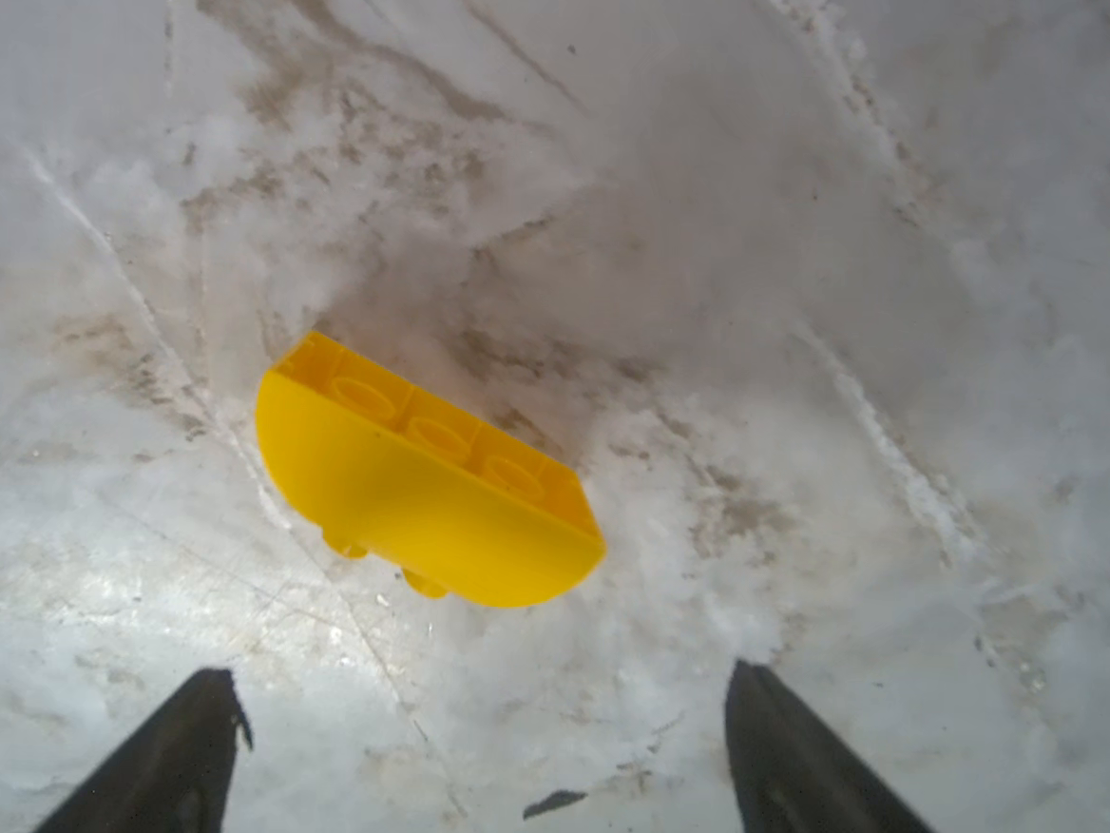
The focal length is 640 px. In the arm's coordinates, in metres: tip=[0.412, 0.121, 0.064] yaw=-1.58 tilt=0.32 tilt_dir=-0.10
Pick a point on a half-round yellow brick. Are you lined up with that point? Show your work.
Half-round yellow brick: at (426, 481)
Going straight down, the gripper lands at: (482, 547)
Offset right in the picture ≈ -0.010 m
Offset up in the picture ≈ 0.026 m
Picture right, in the arm's axes = (cos(yaw), sin(yaw)) = (cos(-1.58), sin(-1.58)) = (-0.009, -1.000)
Picture up, in the arm's axes = (-sin(yaw), cos(yaw)) = (1.000, -0.009)
Move = offset right * picture right + offset up * picture up = -0.010 * (-0.009, -1.000) + 0.026 * (1.000, -0.009) = (0.026, 0.010) m
New position = tip + move = (0.412, 0.121) + (0.026, 0.010) = (0.438, 0.131) m
Length of the move = sqrt(0.026^2 + 0.010^2) = 0.028 m
Lined up (within 0.02 m)? 0.028 >= 0.02, so no
